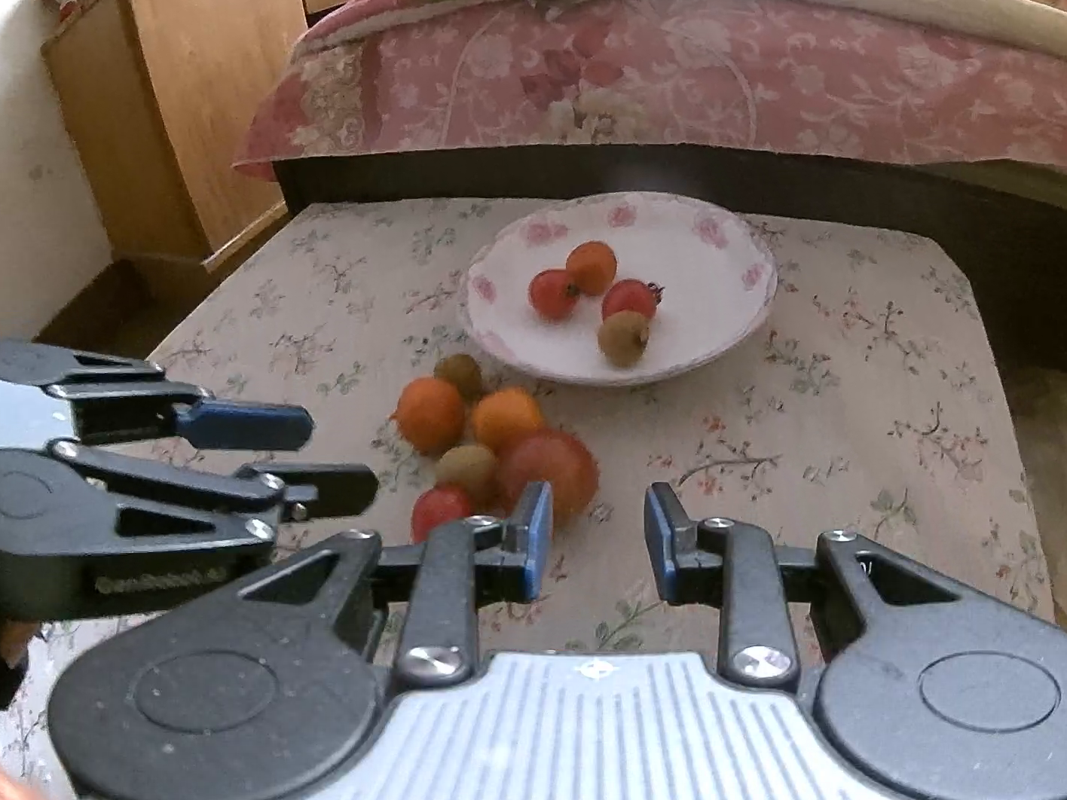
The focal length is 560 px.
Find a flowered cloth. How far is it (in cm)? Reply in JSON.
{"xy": [863, 411], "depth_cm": 26.2}
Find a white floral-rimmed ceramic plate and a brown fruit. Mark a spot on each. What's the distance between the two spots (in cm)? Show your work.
White floral-rimmed ceramic plate: pixel (717, 275), depth ≈ 33.6 cm
Brown fruit: pixel (625, 333), depth ≈ 28.4 cm
Offset in the image plane ≈ 7.1 cm
Depth offset = 33.6 - 28.4 = 5.2 cm
Total distance = √(offset in the image plane² + depth offset²) = √(7.1² + 5.2²) = 8.8 cm
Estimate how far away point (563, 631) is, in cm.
20.2
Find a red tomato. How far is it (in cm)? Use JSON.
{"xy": [445, 502], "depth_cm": 22.1}
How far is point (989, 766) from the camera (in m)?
0.033
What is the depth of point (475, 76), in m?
0.406
